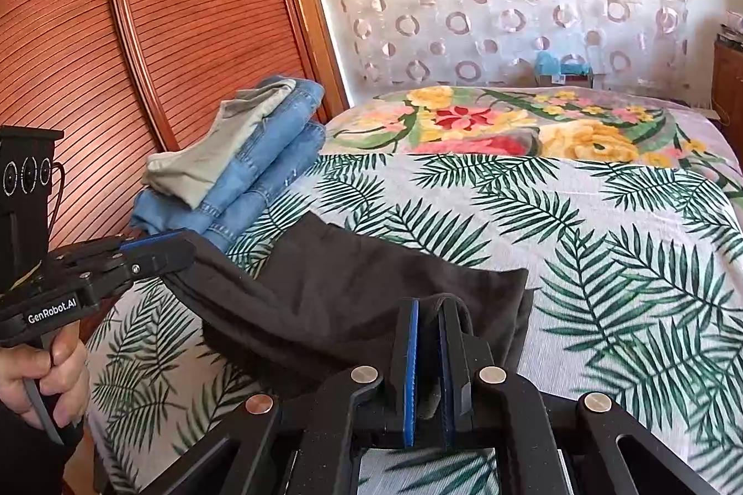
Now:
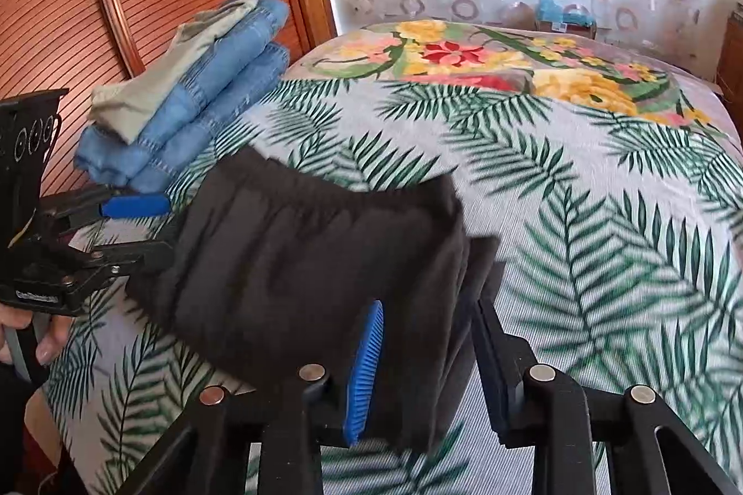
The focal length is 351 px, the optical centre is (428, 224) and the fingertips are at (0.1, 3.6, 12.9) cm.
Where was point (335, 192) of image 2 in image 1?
[392, 249]
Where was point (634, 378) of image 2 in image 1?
[642, 361]
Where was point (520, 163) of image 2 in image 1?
[537, 215]
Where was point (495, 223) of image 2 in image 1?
[523, 262]
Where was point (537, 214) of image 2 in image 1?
[554, 253]
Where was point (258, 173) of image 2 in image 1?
[323, 237]
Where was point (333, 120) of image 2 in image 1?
[378, 190]
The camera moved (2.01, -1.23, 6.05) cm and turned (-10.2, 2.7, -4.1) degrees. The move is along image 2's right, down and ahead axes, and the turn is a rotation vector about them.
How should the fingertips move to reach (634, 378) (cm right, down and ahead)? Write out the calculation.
Match in image 1: (642, 361)
Lens distortion: too large to triangulate
Depth by eye ≈ 13.4 cm
Right of the camera ≈ 9.8 cm
Down from the camera ≈ 7.3 cm
From the fingertips = (right, down, depth) - fingertips = (9.8, 7.3, 13.4) - (0.1, 3.6, 12.9) = (9.7, 3.7, 0.5) cm
Would the fingertips close on that exact spot? no
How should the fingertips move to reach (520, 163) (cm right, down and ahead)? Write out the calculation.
Match in image 1: (537, 215)
Lens distortion: small
With the camera's turn undone = (537, 215) rotated by (10.2, -2.7, 4.1) degrees = (524, 159)
Parallax in x = 524 - 520 = 4 px, too small to triangulate
Depth by eye ≈ 23.9 cm
Right of the camera ≈ 6.5 cm
Down from the camera ≈ -4.3 cm
From the fingertips = (right, down, depth) - fingertips = (6.5, -4.3, 23.9) - (0.1, 3.6, 12.9) = (6.4, -7.9, 11.0) cm
Would the fingertips close on that exact spot? no
